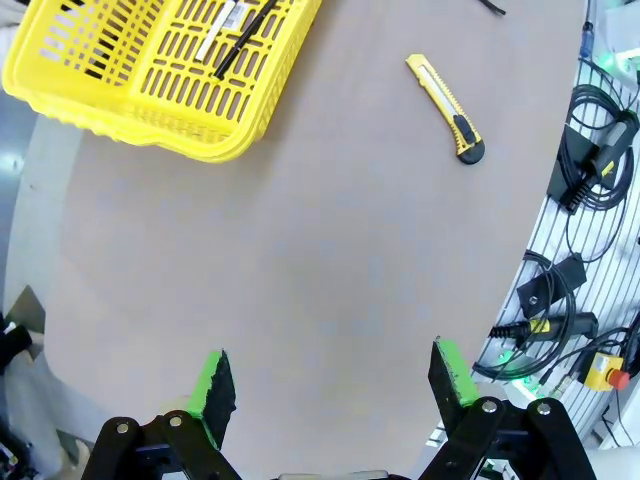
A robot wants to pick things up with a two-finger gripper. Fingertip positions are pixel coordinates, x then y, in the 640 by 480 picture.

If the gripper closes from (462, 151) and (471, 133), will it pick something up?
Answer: No

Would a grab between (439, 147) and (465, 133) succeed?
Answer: No

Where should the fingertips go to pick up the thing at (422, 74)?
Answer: [[430, 114], [465, 99]]

